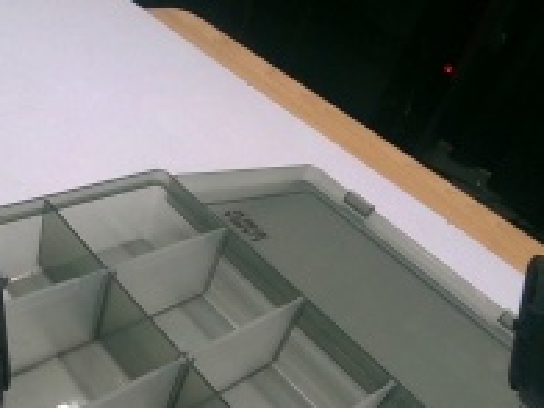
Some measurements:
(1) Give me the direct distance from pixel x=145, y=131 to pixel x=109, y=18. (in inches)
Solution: 7.8 in.
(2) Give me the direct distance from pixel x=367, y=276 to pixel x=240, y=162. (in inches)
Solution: 4.8 in.
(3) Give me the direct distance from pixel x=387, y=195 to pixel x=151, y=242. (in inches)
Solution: 7.8 in.
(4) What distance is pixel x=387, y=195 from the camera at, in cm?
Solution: 43.7 cm.
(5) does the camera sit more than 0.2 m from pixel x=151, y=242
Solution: Yes.
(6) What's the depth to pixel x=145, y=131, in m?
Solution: 0.403 m.
